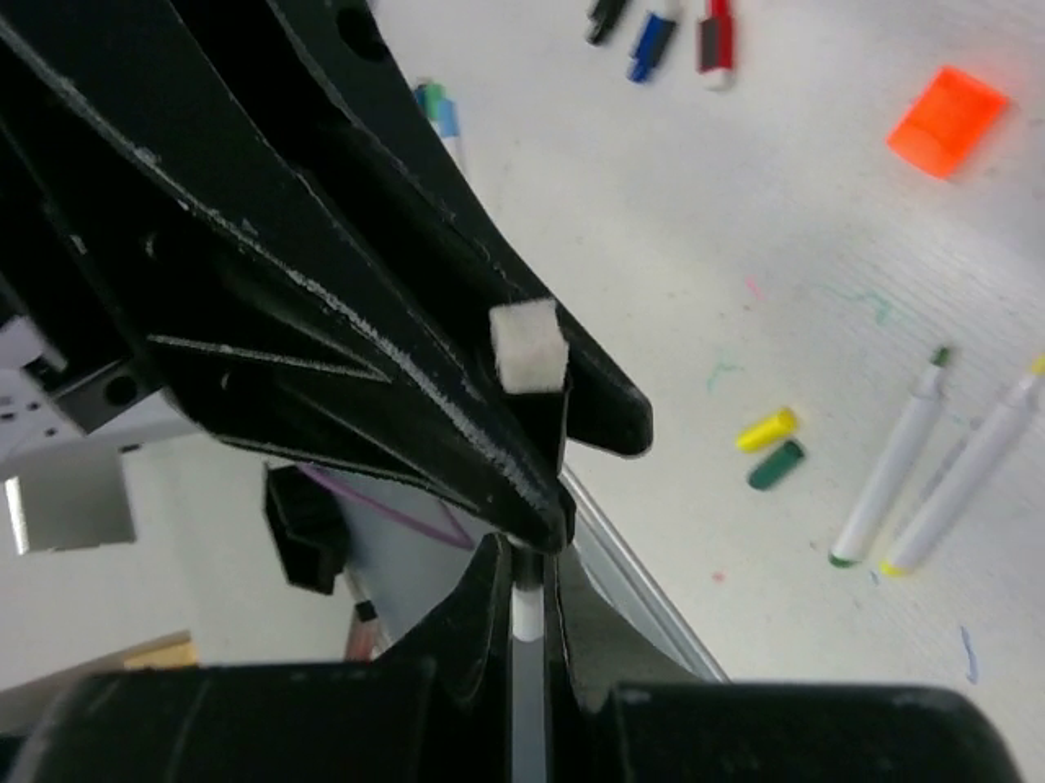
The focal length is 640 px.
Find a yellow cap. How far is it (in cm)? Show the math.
Position in the image: (778, 424)
Endpoints: (740, 448), (794, 415)
Apparent size = √((794 - 740)² + (448 - 415)²) = 63 px
Actual size ≈ 3.2 cm
Distance from the camera = focal length × actual size / apparent size = 640 × 3.2 / 63 = 32.5 cm
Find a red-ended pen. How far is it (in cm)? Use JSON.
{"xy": [715, 28], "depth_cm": 29.3}
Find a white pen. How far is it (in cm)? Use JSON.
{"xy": [905, 444], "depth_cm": 26.3}
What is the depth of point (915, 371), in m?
0.261
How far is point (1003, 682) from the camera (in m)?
0.257
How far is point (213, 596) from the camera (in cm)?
245.1
